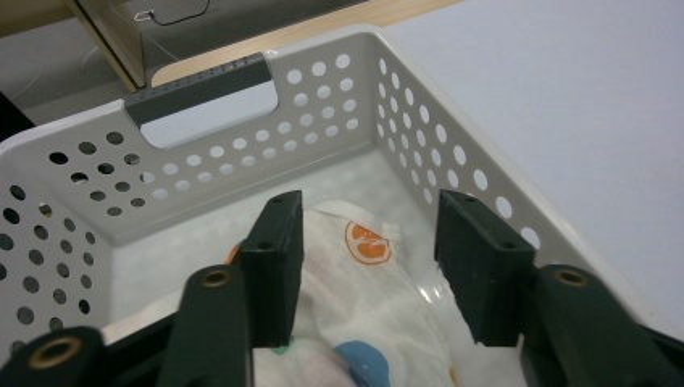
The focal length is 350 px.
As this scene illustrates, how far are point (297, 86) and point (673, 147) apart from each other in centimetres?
23.8

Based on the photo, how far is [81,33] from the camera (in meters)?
1.920

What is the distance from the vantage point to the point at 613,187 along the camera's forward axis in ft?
0.676

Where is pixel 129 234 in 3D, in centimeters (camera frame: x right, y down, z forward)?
(-13.8, 2.7, 22.7)

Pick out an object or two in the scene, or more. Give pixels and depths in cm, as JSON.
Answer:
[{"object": "patterned white cloth", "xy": [363, 297], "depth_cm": 17.4}]

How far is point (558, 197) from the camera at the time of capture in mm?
206

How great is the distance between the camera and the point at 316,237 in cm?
19.2

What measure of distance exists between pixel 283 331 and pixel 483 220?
0.052 meters

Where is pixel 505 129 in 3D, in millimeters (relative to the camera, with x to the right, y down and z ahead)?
(116, -44, 243)

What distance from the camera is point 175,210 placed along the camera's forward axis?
0.758 ft

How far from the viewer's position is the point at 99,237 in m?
0.215

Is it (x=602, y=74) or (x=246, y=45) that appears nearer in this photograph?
(x=602, y=74)

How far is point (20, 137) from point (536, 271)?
228 millimetres

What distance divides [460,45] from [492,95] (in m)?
0.071

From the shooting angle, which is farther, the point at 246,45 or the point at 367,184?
the point at 246,45

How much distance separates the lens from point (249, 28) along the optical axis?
1.757m

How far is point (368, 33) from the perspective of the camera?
0.191 metres
